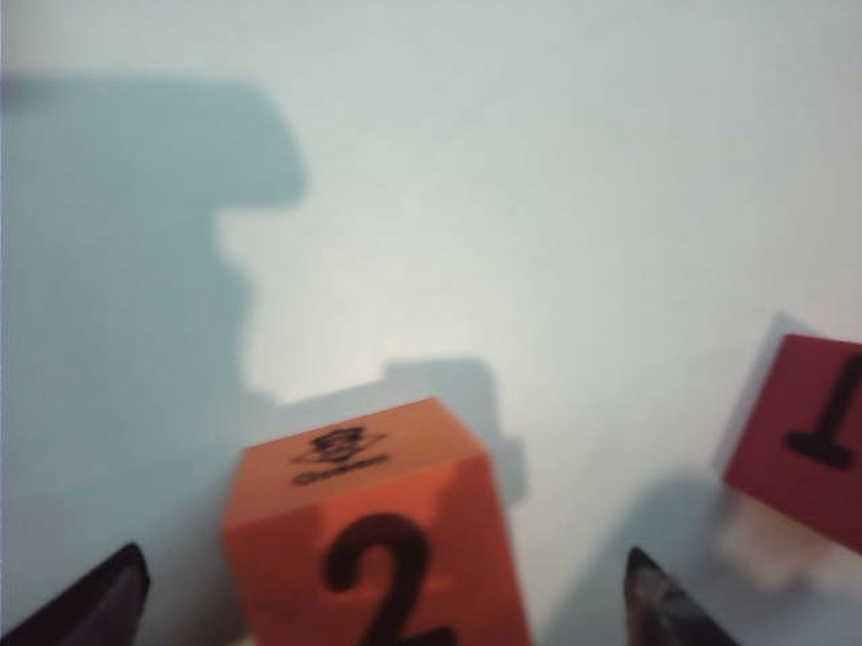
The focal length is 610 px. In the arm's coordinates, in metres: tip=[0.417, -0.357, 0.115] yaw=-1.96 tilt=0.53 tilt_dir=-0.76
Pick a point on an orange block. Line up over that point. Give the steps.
Orange block: at (364, 530)
Going straight down, the gripper lands at: (375, 539)
Error right in the image: about -0.002 m
Error up in the image: about 0.001 m
Image right, in the arm's axes = (cos(yaw), sin(yaw)) = (cos(-1.96), sin(-1.96)) = (-0.379, -0.925)
Image up, in the arm's axes = (-sin(yaw), cos(yaw)) = (0.925, -0.379)
Move = error right * image right + error up * image up = -0.002 * (-0.379, -0.925) + 0.001 * (0.925, -0.379) = (0.002, 0.001) m
Target = tip + move = (0.417, -0.357) + (0.002, 0.001) = (0.419, -0.356) m
Length of the move = sqrt(0.002^2 + 0.001^2) = 0.002 m
Lined up before the move (within 0.02 m)? 0.002 < 0.02, so yes
